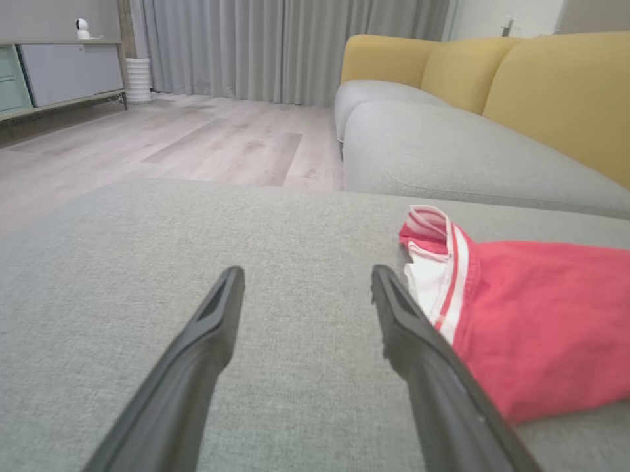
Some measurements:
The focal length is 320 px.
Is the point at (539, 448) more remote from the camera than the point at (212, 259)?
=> No
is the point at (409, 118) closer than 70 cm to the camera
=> No
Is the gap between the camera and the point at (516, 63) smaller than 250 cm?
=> Yes
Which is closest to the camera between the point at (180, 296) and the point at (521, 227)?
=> The point at (180, 296)
